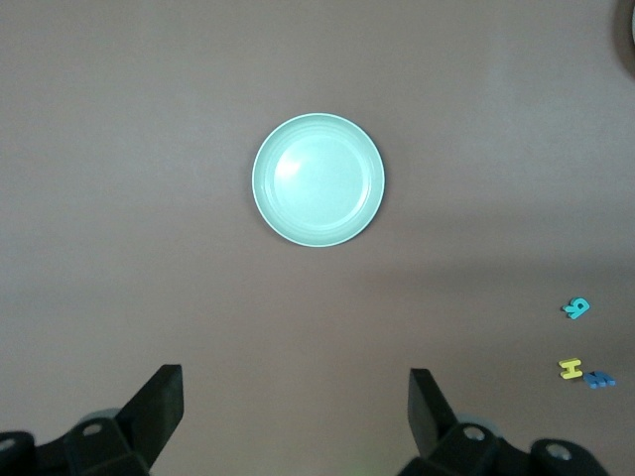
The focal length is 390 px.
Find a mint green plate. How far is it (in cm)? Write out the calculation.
Pixel: (318, 168)
Endpoints: (271, 133), (364, 226)
Size in pixels = sqrt((364 - 271)^2 + (226 - 133)^2) = 132 px
Real size ≈ 19.9 cm
Distance = focal length * real size / size in pixels = 390 * 19.9 / 132 = 58.8 cm
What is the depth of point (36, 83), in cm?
59.1
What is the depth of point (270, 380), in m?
0.660
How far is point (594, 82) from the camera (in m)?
0.576
